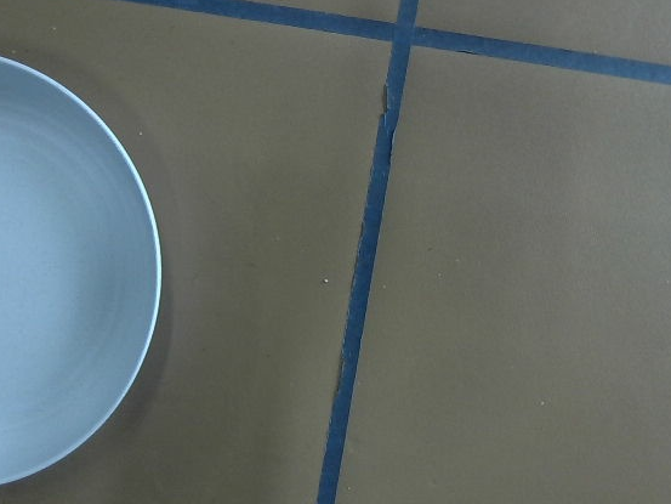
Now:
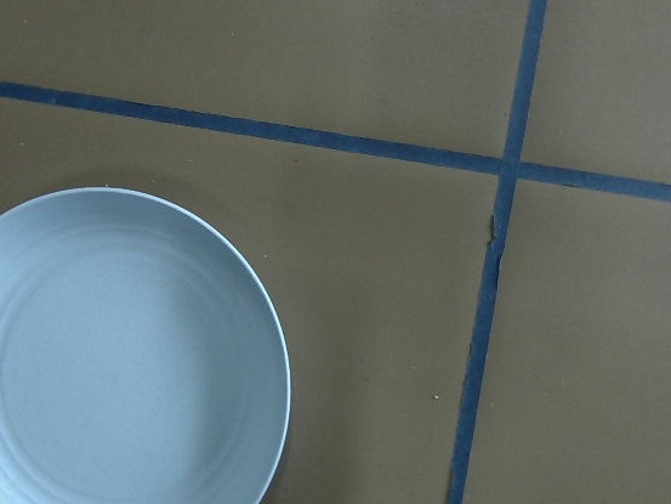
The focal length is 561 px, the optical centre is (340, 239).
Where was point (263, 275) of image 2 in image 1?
[139, 154]
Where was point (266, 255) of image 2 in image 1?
[141, 132]
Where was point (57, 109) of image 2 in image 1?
out of view
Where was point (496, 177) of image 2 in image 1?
[390, 44]
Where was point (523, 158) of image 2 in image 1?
[418, 22]
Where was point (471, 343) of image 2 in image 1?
[363, 222]
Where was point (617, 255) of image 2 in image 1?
[515, 126]
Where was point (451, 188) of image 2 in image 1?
[341, 56]
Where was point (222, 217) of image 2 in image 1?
[92, 91]
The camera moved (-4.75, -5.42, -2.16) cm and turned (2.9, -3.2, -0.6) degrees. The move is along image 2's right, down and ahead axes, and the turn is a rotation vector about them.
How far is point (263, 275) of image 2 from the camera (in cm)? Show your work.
Same point in image 1: (139, 154)
Lens distortion: small
Corrected for the turn = (139, 154) rotated by (-2.9, 3.2, 0.6) degrees = (176, 182)
Parallax in y = 182 - 275 = -93 px
Pixels from centre = 182 - 239 = -57 px
Depth = (focal length * move down - pixels from centre * move ahead) / parallax = (561 * (-5.42) - (-57) * (-2.16)) / (-93) = (-3040.62 - 123.12) / (-93) = -3163.74 / (-93) = 34.0 cm
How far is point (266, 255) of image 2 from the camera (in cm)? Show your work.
Same point in image 1: (141, 132)
Lens distortion: small
Corrected for the turn = (141, 132) rotated by (-2.9, 3.2, 0.6) degrees = (178, 161)
Parallax in y = 161 - 255 = -94 px
Pixels from centre = 161 - 239 = -78 px
Depth = (focal length * move down - pixels from centre * move ahead) / parallax = (561 * (-5.42) - (-78) * (-2.16)) / (-94) = (-3040.62 - 168.48) / (-94) = -3209.1 / (-94) = 34.1 cm
